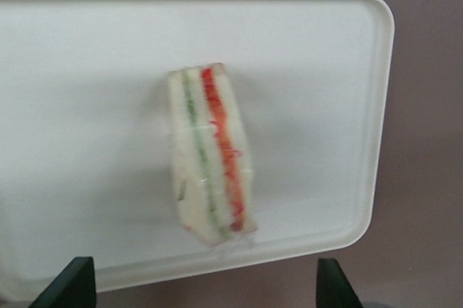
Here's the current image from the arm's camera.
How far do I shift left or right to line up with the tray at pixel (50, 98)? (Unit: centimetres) To line the gripper up with the tray, it needs to move 13.8 centimetres to the left.
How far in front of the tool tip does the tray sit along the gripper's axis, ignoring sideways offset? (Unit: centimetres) The gripper's remaining advance to be level with the tray is 15.3 centimetres.
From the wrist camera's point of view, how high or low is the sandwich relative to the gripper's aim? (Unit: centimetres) The up/down move of the end effector in its own frame that lines it up with the sandwich is 1.9 centimetres up.
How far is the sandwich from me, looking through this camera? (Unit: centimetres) In camera coordinates, the sandwich has a depth of 29.3 centimetres.
